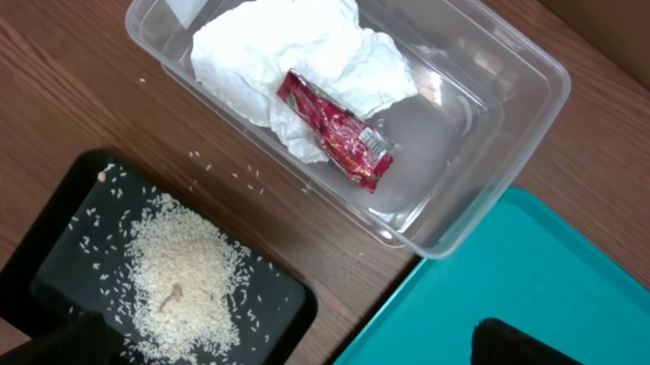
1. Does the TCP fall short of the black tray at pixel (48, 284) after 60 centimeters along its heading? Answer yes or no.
No.
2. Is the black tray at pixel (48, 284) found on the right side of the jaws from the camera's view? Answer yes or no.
No.
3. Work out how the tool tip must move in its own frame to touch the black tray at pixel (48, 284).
25.6 centimeters left, 18.0 centimeters down and 24.2 centimeters forward.
